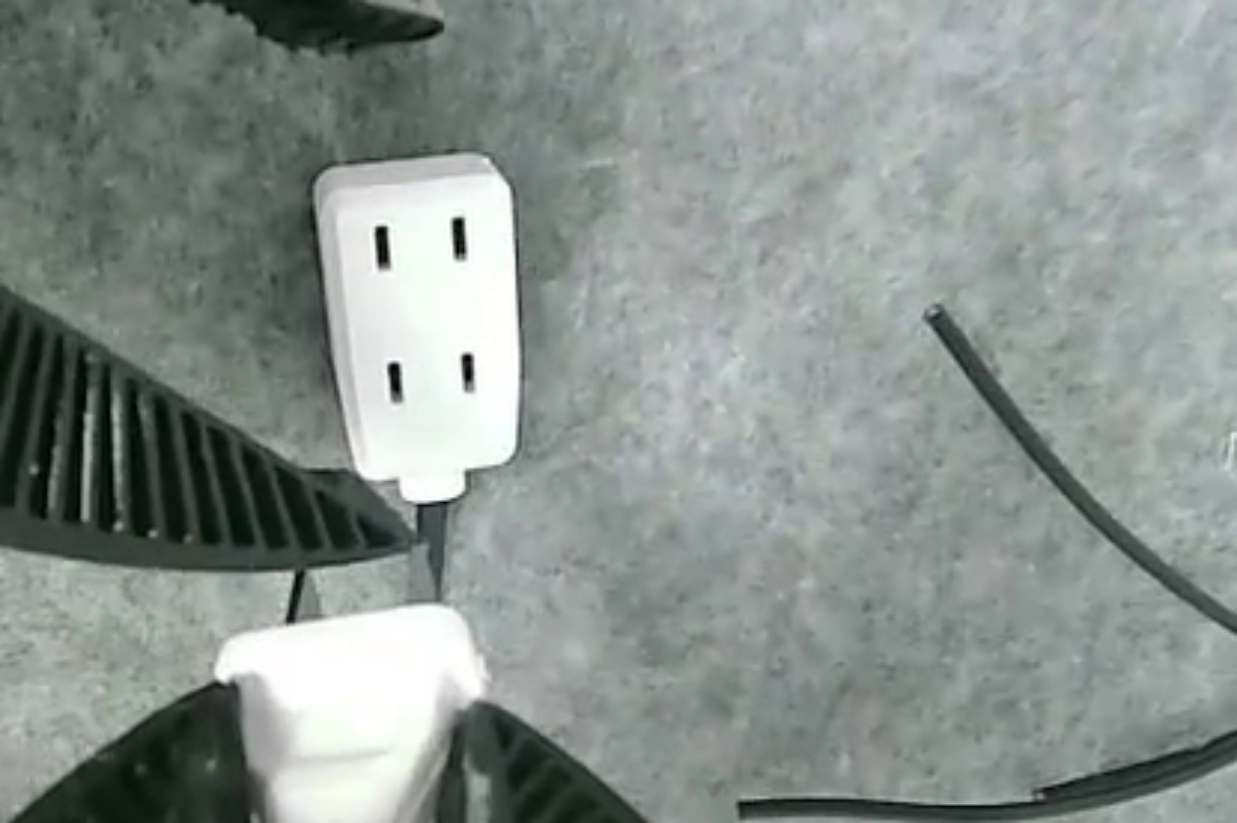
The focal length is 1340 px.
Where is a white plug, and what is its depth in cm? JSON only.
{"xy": [412, 234], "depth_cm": 20.4}
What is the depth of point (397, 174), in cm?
20.7
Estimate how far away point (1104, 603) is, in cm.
26.5
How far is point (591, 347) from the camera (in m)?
0.234
